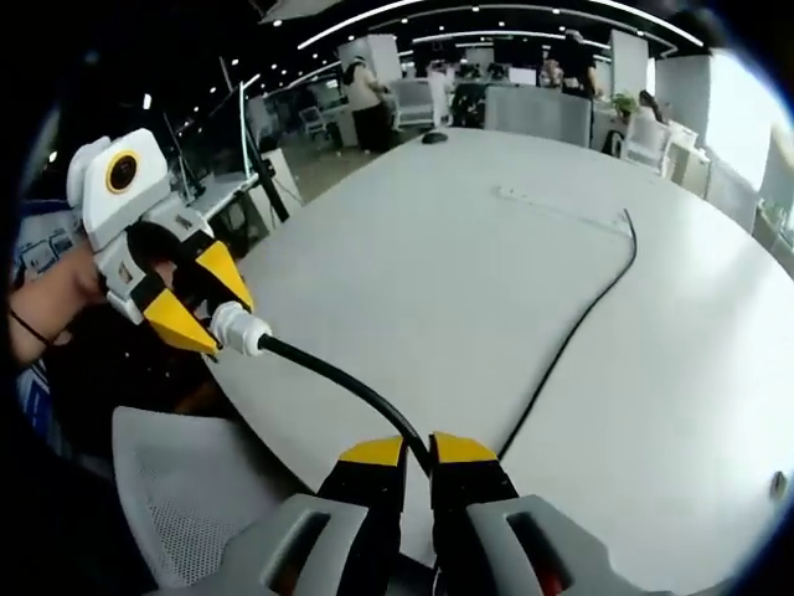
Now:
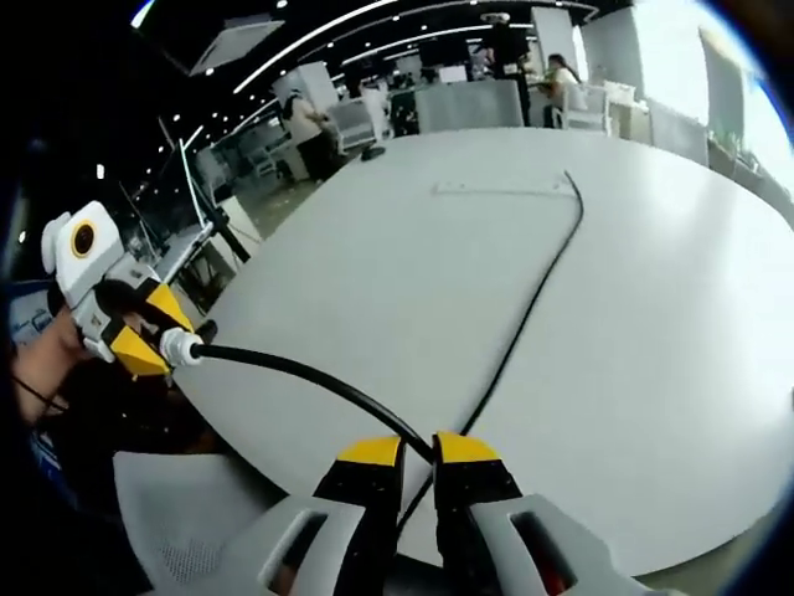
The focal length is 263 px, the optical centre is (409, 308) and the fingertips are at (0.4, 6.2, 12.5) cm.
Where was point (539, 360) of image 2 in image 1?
[567, 398]
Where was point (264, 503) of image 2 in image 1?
[269, 478]
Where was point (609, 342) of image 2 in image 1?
[631, 392]
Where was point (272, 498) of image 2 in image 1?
[277, 474]
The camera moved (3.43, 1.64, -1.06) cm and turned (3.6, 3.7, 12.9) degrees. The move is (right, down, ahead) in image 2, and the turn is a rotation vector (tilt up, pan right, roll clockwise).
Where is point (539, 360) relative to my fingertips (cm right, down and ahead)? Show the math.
Match in image 1: (567, 398)
Lens distortion: too large to triangulate
Depth by eye ≈ 24.1 cm
Right of the camera ≈ 13.2 cm
Down from the camera ≈ 5.3 cm
From the fingertips = (right, down, depth) - fingertips = (13.2, 5.3, 24.1) - (0.4, 6.2, 12.5) = (12.8, -0.9, 11.6) cm
Between the fingers? no
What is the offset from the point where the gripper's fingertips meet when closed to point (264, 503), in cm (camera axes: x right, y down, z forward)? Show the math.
Match in image 1: (269, 478)
Lens distortion: too large to triangulate
Depth by eye ≈ 21.3 cm
Right of the camera ≈ -17.2 cm
Down from the camera ≈ 23.3 cm
From the fingertips = (right, down, depth) - fingertips = (-17.2, 23.3, 21.3) - (0.4, 6.2, 12.5) = (-17.6, 17.1, 8.8) cm
Between the fingers? no
